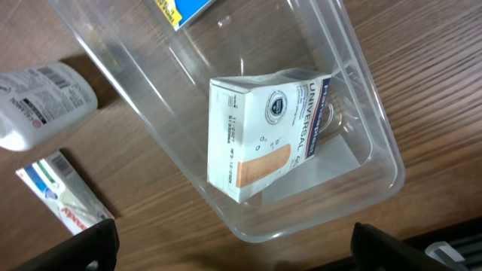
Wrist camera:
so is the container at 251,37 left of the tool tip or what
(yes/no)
No.

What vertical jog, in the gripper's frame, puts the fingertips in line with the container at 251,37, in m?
0.060 up

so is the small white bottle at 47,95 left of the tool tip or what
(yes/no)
Yes.

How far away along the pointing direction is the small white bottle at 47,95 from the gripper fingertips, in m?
0.128

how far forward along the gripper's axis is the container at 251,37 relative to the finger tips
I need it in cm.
16.7

